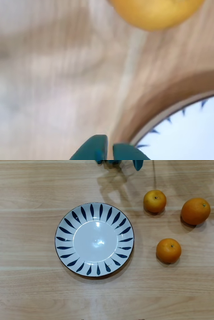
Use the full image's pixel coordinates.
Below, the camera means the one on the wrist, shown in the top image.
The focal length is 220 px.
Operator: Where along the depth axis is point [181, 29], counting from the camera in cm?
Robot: 19.3 cm
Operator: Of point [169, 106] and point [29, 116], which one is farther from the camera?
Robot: point [169, 106]
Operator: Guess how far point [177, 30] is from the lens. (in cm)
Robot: 19.2 cm
